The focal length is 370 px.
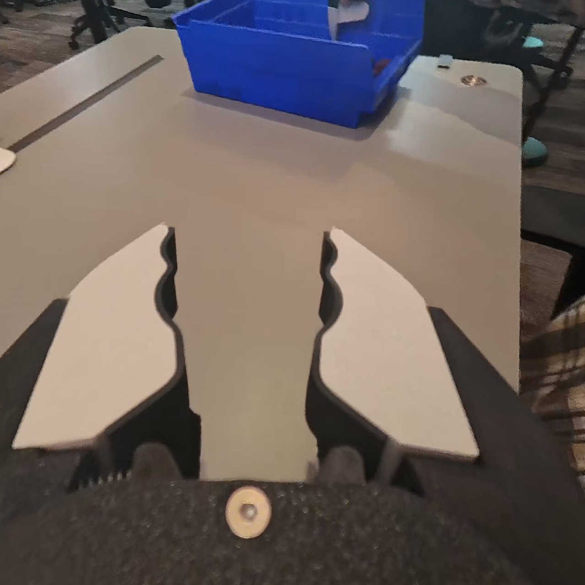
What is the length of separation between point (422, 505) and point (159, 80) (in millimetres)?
673

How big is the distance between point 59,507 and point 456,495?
0.186 feet

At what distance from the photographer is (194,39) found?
1.515 feet

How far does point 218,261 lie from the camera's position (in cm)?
32.9

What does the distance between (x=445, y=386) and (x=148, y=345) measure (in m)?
0.060

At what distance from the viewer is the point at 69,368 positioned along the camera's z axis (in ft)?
0.229

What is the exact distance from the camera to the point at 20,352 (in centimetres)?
7.1

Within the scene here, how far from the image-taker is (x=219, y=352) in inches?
10.84

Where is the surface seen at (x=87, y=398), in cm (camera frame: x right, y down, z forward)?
(-3.8, 1.9, 6.6)

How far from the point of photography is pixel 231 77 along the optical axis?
485 millimetres

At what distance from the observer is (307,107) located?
476mm

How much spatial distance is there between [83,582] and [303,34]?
71.5 centimetres

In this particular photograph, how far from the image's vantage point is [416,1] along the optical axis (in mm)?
496

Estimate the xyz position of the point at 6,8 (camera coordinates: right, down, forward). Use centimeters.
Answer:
(-294.4, -291.3, 320.6)

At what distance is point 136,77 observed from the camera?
1.852 ft

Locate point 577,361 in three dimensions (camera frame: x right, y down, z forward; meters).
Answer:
(0.217, 0.050, 0.322)

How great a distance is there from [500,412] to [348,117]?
46.3 centimetres
